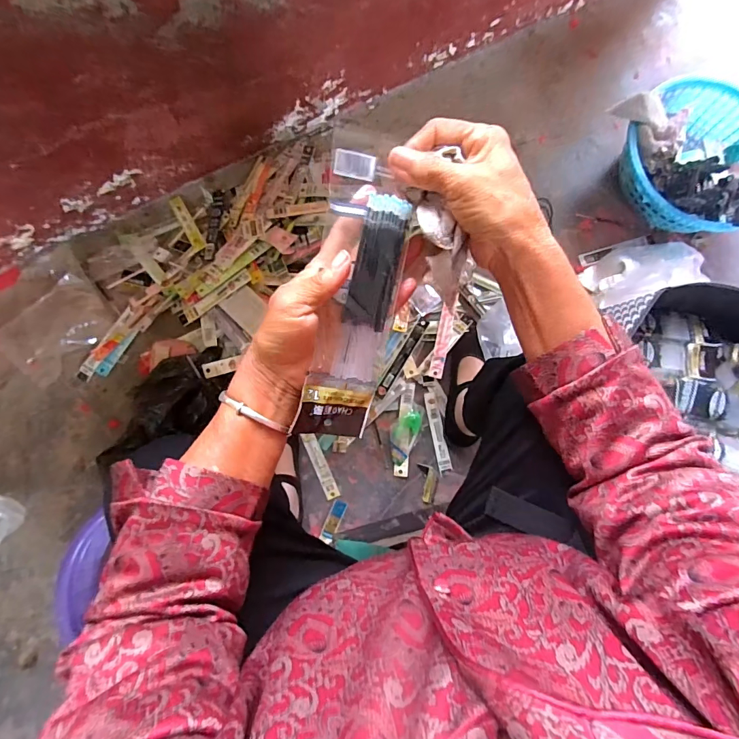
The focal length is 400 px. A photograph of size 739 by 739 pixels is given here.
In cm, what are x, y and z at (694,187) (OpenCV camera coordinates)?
(62.6, -35.1, 77.6)

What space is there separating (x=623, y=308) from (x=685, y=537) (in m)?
0.60

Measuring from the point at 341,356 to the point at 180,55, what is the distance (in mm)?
621

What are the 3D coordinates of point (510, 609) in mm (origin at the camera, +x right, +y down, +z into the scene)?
(78, 134, 224)

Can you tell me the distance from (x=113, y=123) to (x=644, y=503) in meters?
0.87

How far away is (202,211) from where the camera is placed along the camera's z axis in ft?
2.76

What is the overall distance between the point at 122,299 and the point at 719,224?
1.19 metres

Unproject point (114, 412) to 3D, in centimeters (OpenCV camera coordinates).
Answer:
(-49.0, 8.3, 77.5)

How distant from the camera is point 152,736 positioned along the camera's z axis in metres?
0.18

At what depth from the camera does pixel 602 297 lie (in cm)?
82.7

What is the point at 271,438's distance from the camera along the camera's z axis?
0.993 feet

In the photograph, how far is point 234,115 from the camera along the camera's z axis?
75.2 cm

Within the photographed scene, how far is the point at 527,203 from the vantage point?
259 mm

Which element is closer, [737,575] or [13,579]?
[737,575]

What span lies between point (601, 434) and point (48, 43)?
0.79m

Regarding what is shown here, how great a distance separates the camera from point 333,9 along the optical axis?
677 millimetres

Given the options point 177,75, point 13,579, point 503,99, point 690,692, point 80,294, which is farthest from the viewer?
point 503,99

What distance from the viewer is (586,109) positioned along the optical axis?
3.060 feet

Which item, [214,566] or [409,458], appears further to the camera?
[409,458]

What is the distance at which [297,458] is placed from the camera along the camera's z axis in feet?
2.44

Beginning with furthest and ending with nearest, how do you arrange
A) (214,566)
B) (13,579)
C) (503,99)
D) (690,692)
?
1. (503,99)
2. (13,579)
3. (214,566)
4. (690,692)

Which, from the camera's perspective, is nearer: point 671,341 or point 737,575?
point 737,575

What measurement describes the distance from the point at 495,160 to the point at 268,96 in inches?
26.83
